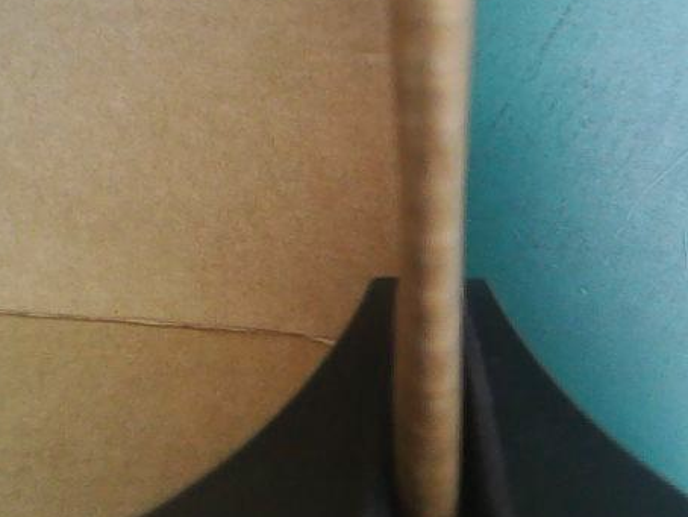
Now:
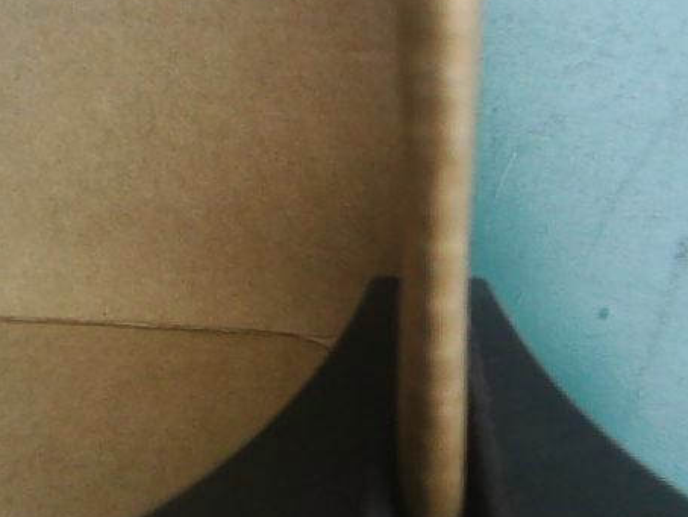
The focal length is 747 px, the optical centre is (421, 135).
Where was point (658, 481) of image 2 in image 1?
on the gripper
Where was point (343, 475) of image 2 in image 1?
on the gripper
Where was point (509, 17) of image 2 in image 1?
out of view
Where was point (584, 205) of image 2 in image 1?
out of view
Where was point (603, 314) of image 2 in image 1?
out of view
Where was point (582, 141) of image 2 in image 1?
out of view
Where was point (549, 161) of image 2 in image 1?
out of view
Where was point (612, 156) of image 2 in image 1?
out of view
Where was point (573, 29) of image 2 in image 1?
out of view
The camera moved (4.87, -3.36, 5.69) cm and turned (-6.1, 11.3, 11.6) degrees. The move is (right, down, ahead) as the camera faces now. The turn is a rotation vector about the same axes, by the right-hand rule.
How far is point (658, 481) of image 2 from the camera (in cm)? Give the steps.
In image 1: it moves with the camera, so can't triangulate
Estimated depth ≈ 6.8 cm
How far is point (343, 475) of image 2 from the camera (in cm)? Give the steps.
In image 1: it moves with the camera, so can't triangulate
Estimated depth ≈ 6.8 cm
